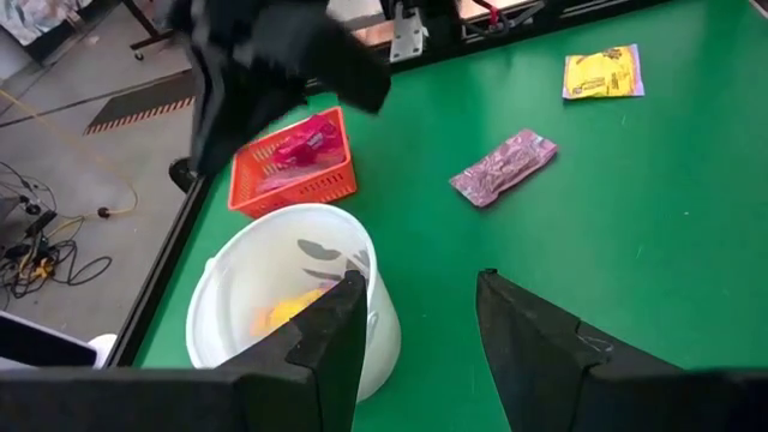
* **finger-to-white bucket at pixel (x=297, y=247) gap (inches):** 9.8
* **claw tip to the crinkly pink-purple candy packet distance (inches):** 13.8
